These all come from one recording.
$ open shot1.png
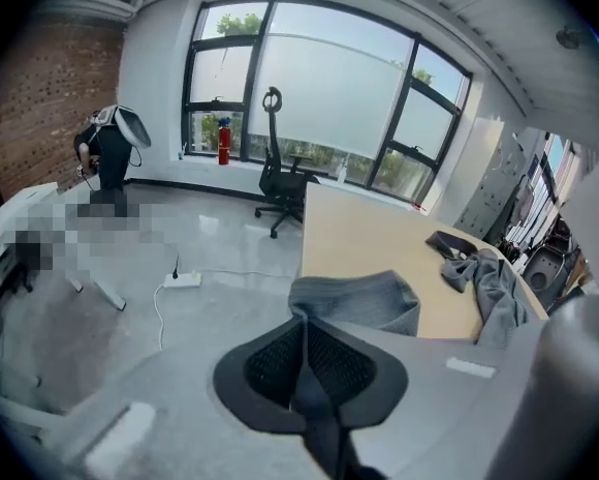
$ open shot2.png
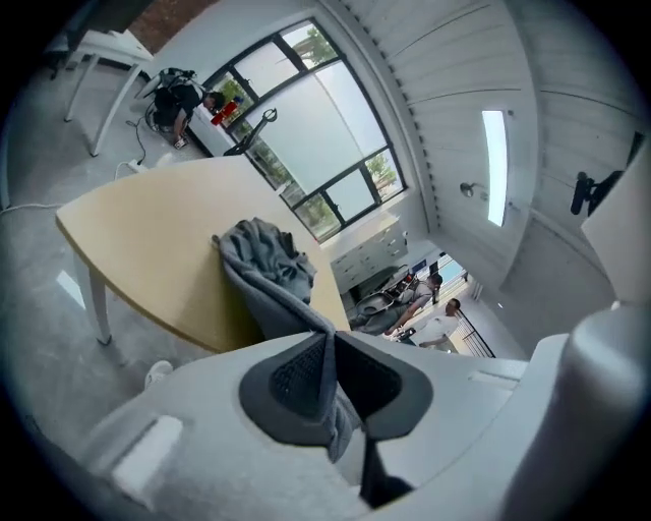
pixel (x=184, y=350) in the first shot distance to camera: 0.54 m
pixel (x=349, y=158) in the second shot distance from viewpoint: 2.29 m
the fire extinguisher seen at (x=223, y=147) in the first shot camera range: 1.45 m
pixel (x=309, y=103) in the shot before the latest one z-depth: 1.40 m
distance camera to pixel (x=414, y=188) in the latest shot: 2.48 m
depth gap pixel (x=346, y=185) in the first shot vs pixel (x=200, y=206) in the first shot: 0.30 m
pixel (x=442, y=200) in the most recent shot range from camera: 2.31 m
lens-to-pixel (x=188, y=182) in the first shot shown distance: 1.69 m
